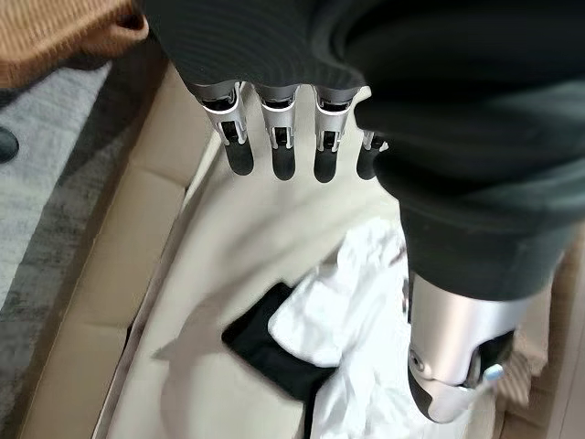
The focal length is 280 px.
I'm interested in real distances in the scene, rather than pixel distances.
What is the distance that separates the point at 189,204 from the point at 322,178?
0.949 feet

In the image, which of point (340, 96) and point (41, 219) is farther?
point (41, 219)

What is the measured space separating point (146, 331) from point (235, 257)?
6.37 inches

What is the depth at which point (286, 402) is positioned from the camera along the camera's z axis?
1.201ft

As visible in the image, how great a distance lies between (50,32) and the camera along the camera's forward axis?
1.012ft

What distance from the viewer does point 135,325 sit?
0.389m

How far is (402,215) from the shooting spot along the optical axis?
0.070 meters

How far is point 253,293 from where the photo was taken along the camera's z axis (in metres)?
0.356

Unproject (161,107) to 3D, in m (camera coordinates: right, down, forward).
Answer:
(-0.189, -0.175, 0.393)

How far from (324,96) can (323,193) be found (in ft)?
0.805

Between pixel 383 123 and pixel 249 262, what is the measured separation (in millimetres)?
321

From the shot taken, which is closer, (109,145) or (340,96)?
(340,96)

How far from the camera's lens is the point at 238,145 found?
0.502ft

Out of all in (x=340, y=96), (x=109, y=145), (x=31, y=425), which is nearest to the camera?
(x=340, y=96)

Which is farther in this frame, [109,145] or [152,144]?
[109,145]

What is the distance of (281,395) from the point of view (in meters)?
0.363

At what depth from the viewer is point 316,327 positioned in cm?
38.1

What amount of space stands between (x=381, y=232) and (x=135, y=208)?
34.2 centimetres

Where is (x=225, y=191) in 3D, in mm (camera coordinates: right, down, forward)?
(-100, -60, 383)

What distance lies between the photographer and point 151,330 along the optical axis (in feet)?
1.272

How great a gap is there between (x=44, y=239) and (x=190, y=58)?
0.577m

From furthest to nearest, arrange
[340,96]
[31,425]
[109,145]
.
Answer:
1. [109,145]
2. [31,425]
3. [340,96]

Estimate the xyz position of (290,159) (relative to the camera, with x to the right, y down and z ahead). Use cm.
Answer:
(-0.6, -4.7, 17.5)
